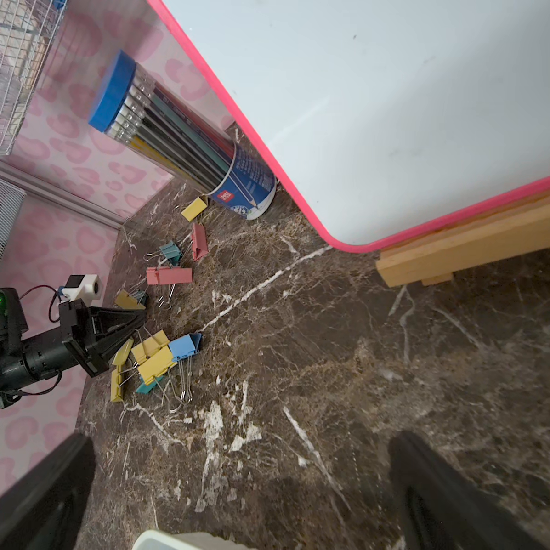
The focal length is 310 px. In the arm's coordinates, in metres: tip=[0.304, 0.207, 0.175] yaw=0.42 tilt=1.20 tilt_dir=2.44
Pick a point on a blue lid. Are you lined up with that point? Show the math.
Blue lid: at (121, 70)
Where the gripper would land, going straight down: (436, 463)
Gap right in the picture: about -0.089 m
Gap up in the picture: about 0.264 m
Picture right, in the arm's axes = (cos(yaw), sin(yaw)) = (cos(0.42), sin(0.42)) = (0.913, 0.408)
Picture up, in the arm's axes = (-sin(yaw), cos(yaw)) = (-0.408, 0.913)
Move = gap right * picture right + gap up * picture up = -0.089 * (0.913, 0.408) + 0.264 * (-0.408, 0.913) = (-0.189, 0.205) m
New position = tip + move = (0.304, 0.207) + (-0.189, 0.205) = (0.115, 0.412) m
Length of the move = sqrt((-0.189)^2 + 0.205^2) = 0.279 m
Lined up (within 0.02 m)? 0.279 >= 0.02, so no
